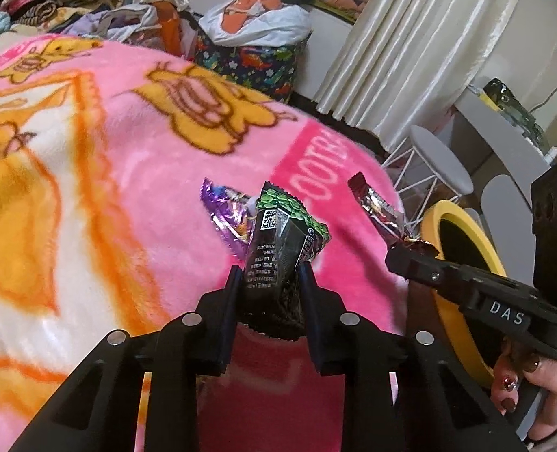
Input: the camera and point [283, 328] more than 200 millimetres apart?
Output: no
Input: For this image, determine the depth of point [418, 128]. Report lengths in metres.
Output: 0.843 metres or so.
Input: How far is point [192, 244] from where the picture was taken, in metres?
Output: It's about 0.163 metres away.
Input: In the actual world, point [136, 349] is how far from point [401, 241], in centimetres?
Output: Straight line: 16.3 centimetres.
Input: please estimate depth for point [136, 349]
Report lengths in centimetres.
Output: It's 6.6 centimetres away.
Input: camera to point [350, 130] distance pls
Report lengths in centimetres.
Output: Somewhere near 143.1 centimetres.
